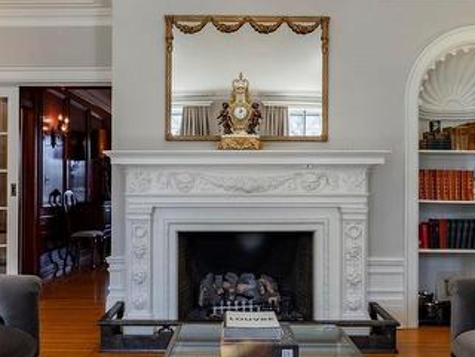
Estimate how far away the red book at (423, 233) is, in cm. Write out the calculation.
Edges: (423, 221), (424, 249)
Actual span ≈ 22.3 cm
Span in pixels = √((424 − 423)² + (249 − 221)²) = 28 px
Focal length ≈ 470 px
Distance from the camera = focal length × actual span ÷ span in pixels = 470 × 22.3 ÷ 28 = 374.3 cm
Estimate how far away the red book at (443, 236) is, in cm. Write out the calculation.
Edges: (442, 219), (442, 249)
Actual span ≈ 24.1 cm
Span in pixels = 249 − 219 = 30 px
Distance from the camera = focal length × actual span ÷ span in pixels = 470 × 24.1 ÷ 30 = 377.6 cm
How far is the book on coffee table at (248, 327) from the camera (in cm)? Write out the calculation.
Edges: (222, 328), (282, 328)
Actual span ≈ 25.0 cm
Span in pixels = 282 − 222 = 60 px
Distance from the camera = focal length × actual span ÷ span in pixels = 470 × 25.0 ÷ 60 = 195.8 cm
